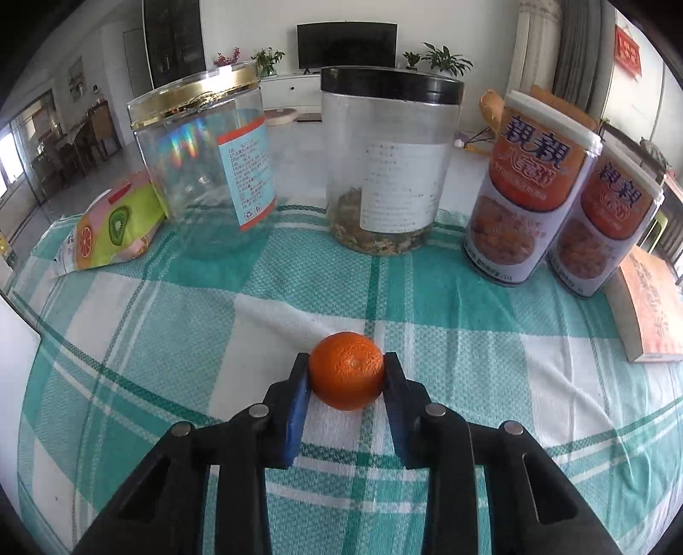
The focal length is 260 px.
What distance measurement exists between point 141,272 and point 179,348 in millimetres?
90

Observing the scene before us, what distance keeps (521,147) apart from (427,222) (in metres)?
0.077

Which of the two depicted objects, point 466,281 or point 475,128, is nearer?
point 466,281

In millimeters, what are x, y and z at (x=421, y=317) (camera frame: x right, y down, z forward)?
(43, 14, 144)

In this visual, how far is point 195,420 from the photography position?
0.348ft

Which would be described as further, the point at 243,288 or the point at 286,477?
the point at 243,288

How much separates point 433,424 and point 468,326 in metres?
0.086

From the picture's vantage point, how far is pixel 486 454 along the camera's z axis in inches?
2.42

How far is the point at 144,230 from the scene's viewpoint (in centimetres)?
16.3

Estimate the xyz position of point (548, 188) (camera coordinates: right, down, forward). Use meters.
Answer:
(0.105, -0.054, 0.098)

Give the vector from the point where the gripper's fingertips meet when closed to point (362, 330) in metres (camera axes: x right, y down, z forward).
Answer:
(0.008, -0.017, 0.010)

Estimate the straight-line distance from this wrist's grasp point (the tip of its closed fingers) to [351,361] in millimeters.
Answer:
28

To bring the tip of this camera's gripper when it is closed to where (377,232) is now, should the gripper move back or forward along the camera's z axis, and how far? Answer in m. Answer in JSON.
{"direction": "forward", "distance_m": 0.027}

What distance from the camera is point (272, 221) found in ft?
0.608

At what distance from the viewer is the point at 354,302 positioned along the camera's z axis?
150mm

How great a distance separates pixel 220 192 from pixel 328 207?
0.075 meters

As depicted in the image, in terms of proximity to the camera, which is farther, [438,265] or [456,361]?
[438,265]

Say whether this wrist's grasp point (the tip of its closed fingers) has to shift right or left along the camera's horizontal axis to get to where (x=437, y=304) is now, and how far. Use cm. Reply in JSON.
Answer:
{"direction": "right", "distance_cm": 5.3}

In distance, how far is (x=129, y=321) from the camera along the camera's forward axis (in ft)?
0.455

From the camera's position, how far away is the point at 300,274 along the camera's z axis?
16.2 centimetres

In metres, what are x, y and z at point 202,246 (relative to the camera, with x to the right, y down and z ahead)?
(-0.101, -0.033, 0.165)

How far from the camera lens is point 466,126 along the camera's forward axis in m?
1.886

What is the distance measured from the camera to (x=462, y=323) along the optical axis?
14.2 centimetres

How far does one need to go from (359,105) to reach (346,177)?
1.80 inches

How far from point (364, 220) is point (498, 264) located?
0.299 feet

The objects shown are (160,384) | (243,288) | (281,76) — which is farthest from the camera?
(281,76)

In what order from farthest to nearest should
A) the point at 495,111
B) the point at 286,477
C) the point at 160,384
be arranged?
the point at 495,111
the point at 160,384
the point at 286,477
